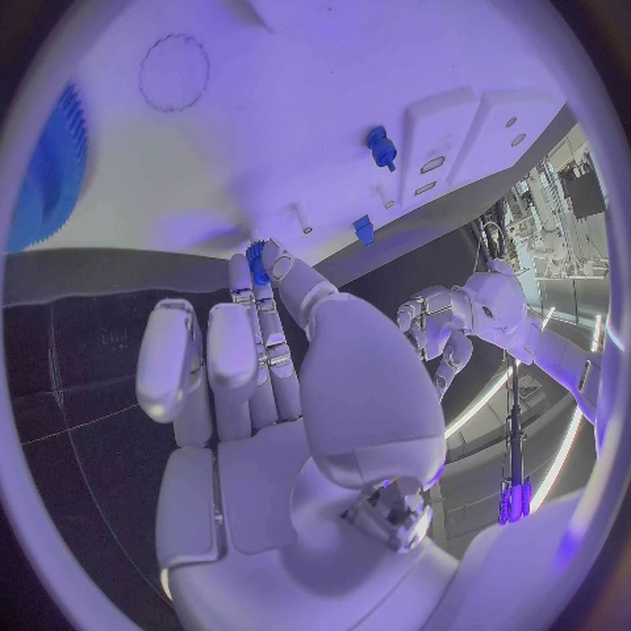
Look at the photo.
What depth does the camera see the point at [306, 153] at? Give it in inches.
3.3

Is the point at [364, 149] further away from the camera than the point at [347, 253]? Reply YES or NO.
NO

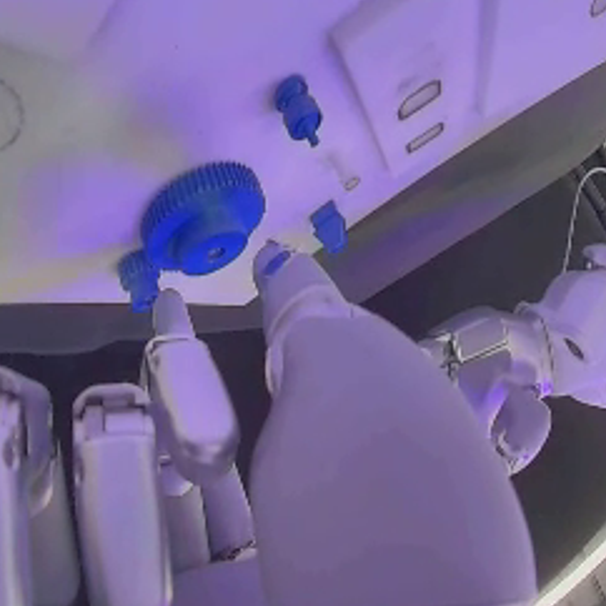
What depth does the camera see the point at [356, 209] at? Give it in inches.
10.0

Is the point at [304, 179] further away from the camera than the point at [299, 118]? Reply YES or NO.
YES

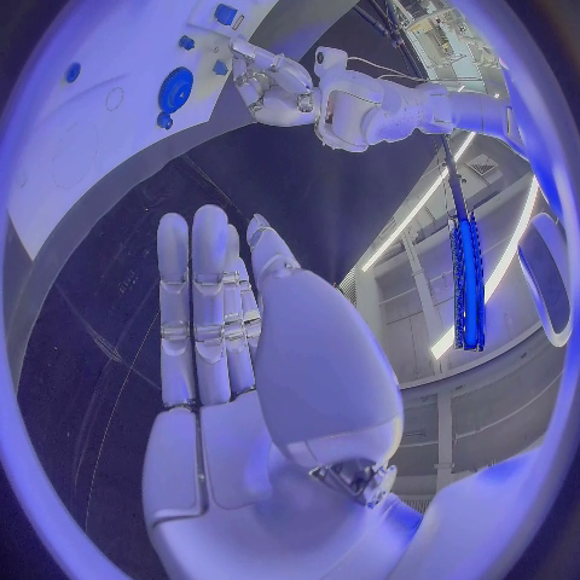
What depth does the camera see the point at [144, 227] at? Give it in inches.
22.6

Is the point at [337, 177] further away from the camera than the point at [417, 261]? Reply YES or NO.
NO

